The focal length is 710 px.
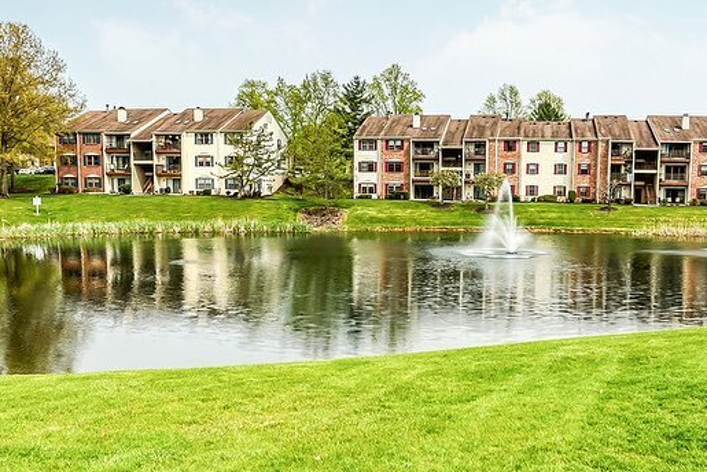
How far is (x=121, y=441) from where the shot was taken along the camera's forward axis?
936 centimetres

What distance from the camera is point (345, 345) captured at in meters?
22.1

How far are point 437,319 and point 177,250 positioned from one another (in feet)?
100

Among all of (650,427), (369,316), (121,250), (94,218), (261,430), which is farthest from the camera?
(94,218)

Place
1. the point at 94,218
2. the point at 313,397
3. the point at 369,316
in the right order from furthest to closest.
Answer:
1. the point at 94,218
2. the point at 369,316
3. the point at 313,397

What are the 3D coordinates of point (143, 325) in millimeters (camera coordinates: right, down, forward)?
(-7269, 3250, 26160)

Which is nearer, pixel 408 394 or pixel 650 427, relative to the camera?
pixel 650 427

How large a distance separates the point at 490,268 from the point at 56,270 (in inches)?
957

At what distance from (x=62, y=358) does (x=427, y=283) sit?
1855 cm

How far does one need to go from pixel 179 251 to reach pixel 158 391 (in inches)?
1580

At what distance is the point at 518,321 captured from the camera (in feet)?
83.5

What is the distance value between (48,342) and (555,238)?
161 ft

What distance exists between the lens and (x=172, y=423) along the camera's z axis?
10122mm

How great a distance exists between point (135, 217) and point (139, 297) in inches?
1721

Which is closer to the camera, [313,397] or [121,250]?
[313,397]

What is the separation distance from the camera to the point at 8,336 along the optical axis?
2446 cm

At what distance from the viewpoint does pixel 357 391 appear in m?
11.6

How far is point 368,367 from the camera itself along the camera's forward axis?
14.3 metres

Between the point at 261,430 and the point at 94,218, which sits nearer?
the point at 261,430

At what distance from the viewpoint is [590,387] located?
414 inches

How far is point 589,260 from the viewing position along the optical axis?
148ft

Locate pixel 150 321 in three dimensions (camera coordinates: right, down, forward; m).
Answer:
(-7.23, 3.19, 26.90)

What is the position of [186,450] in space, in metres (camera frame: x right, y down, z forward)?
(-2.01, 2.65, 8.90)
